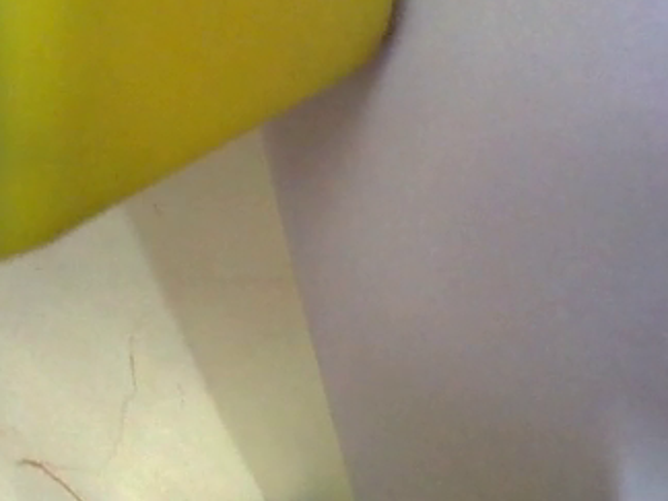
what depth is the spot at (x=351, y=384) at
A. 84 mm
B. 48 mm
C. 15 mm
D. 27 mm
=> A. 84 mm
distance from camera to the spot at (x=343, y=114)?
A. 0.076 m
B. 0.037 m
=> A. 0.076 m
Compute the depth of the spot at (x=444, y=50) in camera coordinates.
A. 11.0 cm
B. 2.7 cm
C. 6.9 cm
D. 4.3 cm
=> C. 6.9 cm
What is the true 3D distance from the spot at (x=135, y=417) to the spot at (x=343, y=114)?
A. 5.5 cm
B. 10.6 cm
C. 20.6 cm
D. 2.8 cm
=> A. 5.5 cm
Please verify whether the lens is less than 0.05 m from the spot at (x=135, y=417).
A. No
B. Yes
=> A. No
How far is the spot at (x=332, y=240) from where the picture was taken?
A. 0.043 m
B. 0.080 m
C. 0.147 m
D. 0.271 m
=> B. 0.080 m
